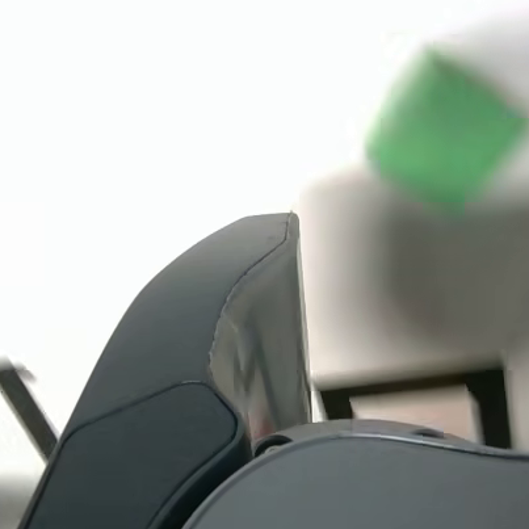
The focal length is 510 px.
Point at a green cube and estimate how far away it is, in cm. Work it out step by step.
Location: (444, 129)
Endpoints: (389, 96), (495, 171)
Size in the image = √((495 - 389)² + (171 - 96)²) = 130 px
Real size ≈ 4.4 cm
Distance from the camera = focal length × real size / size in the image = 510 × 4.4 / 130 = 17.3 cm
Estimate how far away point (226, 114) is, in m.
0.216
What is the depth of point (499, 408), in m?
0.264
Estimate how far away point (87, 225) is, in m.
0.249
